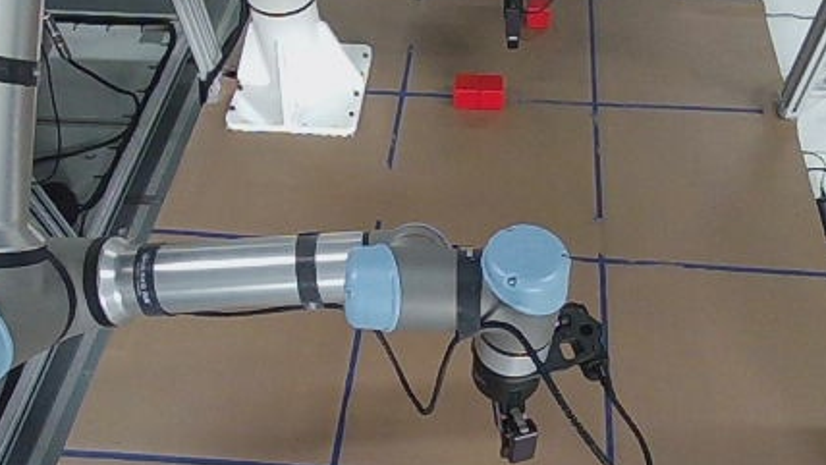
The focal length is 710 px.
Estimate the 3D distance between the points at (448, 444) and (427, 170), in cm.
54.9
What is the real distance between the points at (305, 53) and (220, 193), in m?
0.312
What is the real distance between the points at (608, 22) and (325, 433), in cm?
112.5
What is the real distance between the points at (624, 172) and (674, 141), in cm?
13.5
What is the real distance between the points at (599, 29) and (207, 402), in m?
1.152
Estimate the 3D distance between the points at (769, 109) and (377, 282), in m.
1.148
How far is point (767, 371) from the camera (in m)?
1.118
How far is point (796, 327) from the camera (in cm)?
116.0
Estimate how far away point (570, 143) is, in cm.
140.3
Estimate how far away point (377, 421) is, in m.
1.071
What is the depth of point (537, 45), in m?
1.575
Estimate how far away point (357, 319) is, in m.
0.615
